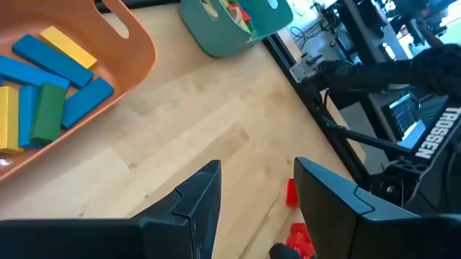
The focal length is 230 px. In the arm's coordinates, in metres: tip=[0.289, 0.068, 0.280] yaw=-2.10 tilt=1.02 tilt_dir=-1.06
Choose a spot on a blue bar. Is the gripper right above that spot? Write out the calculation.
Blue bar: pixel (29, 47)
Spot straight below the gripper: (103, 223)
Offset right in the picture ≈ -0.144 m
Offset up in the picture ≈ 0.205 m
Picture right, in the arm's axes = (cos(yaw), sin(yaw)) = (cos(-2.10), sin(-2.10)) = (-0.505, -0.863)
Picture up, in the arm's axes = (-sin(yaw), cos(yaw)) = (0.863, -0.505)
Move = offset right × picture right + offset up × picture up = -0.144 × (-0.505, -0.863) + 0.205 × (0.863, -0.505) = (0.250, 0.021) m
New position = tip + move = (0.289, 0.068) + (0.250, 0.021) = (0.539, 0.089) m
Distance to move = √(0.250² + 0.021²) = 0.251 m
Lined up (within 0.02 m)? 0.251 ≥ 0.02, so no
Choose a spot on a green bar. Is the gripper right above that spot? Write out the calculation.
Green bar: pixel (45, 132)
Spot straight below the gripper: (103, 223)
Offset right in the picture ≈ -0.093 m
Offset up in the picture ≈ 0.089 m
Picture right, in the arm's axes = (cos(yaw), sin(yaw)) = (cos(-2.10), sin(-2.10)) = (-0.505, -0.863)
Picture up, in the arm's axes = (-sin(yaw), cos(yaw)) = (0.863, -0.505)
Move = offset right × picture right + offset up × picture up = -0.093 × (-0.505, -0.863) + 0.089 × (0.863, -0.505) = (0.124, 0.035) m
New position = tip + move = (0.289, 0.068) + (0.124, 0.035) = (0.413, 0.103) m
Distance to move = √(0.124² + 0.035²) = 0.129 m
Lined up (within 0.02 m)? 0.129 ≥ 0.02, so no
